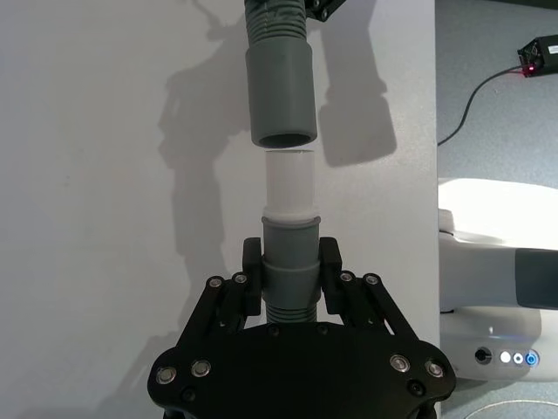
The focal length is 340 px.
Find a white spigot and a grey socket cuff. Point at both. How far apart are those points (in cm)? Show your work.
White spigot: at (289, 182), depth ≈ 15.6 cm
Grey socket cuff: at (280, 93), depth ≈ 15.2 cm
Difference in the image plane ≈ 3.9 cm
Depth difference = 15.6 - 15.2 = 0.4 cm
Straight-line distance = √(difference in the image plane² + depth difference²) = √(3.9² + 0.4²) = 3.9 cm
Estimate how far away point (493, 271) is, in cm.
61.8
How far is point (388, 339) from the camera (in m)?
0.115
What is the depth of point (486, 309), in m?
0.686
